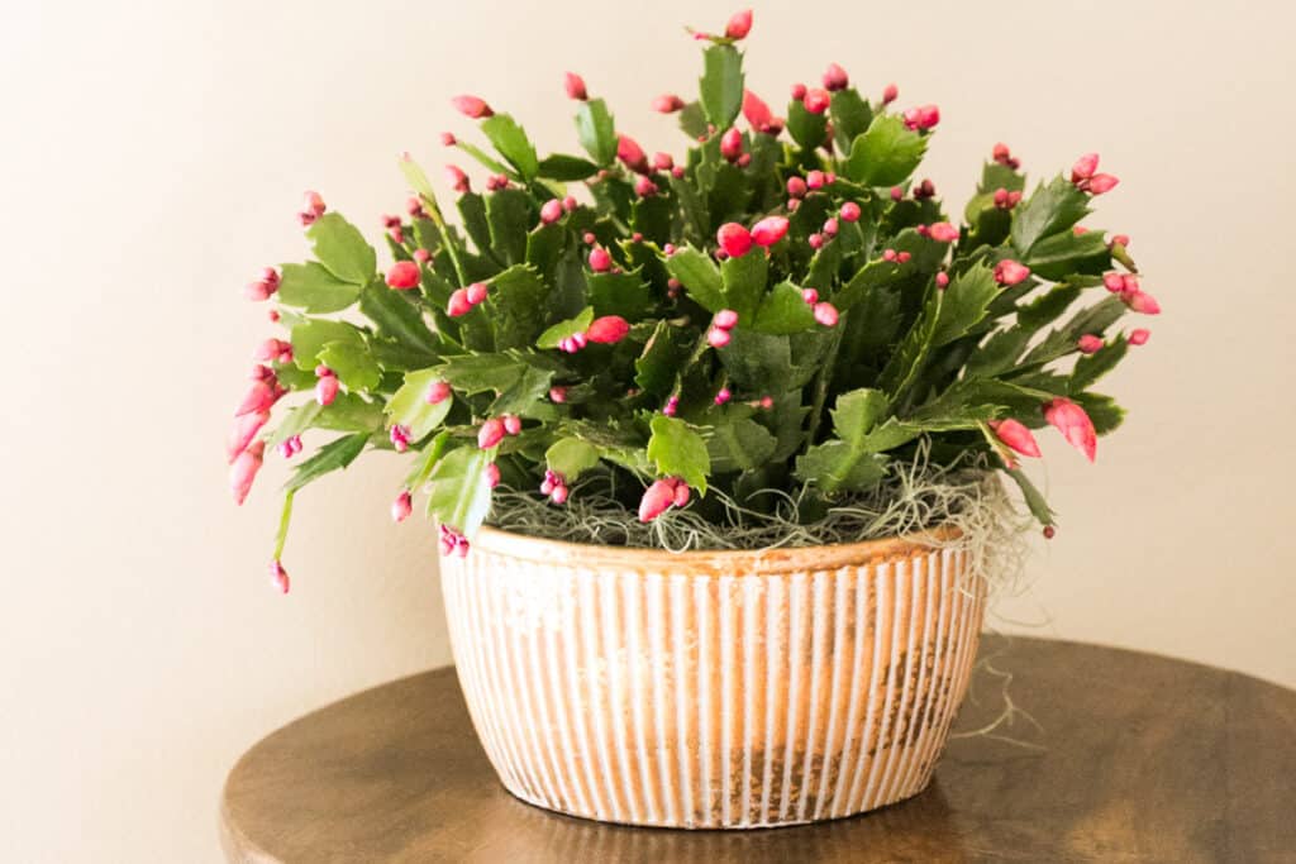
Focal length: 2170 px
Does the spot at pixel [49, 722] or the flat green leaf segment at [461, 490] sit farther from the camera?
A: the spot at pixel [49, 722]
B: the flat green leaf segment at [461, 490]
A

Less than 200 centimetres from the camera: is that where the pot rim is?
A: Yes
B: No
A

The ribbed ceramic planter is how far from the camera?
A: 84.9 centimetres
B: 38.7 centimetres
A

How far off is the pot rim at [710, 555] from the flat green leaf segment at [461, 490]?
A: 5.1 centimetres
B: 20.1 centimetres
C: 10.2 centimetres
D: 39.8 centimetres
C

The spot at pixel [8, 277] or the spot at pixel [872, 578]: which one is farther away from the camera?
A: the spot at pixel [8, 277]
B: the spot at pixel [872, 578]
A

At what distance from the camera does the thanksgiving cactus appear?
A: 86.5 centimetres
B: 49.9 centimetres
A

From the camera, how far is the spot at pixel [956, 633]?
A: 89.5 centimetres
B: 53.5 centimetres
A

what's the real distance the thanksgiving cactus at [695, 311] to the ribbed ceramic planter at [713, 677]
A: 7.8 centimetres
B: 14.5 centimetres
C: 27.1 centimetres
B

